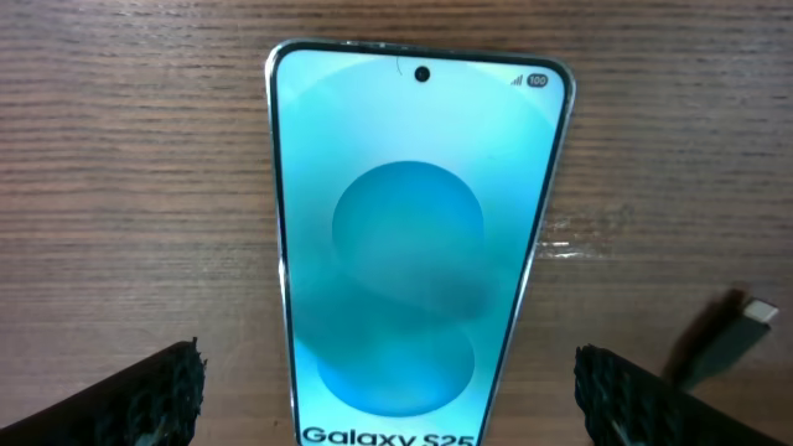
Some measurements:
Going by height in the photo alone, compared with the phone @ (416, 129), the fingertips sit lower.
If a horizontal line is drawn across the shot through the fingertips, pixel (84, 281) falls above it.
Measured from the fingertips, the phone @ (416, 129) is 5.7 cm away.
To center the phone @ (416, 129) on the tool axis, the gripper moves 0.6 cm to the right and 5.0 cm up.
